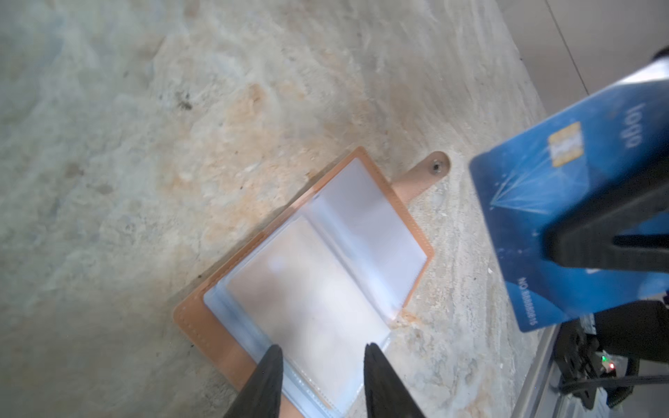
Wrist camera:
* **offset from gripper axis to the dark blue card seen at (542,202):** right 8 centimetres, up 6 centimetres
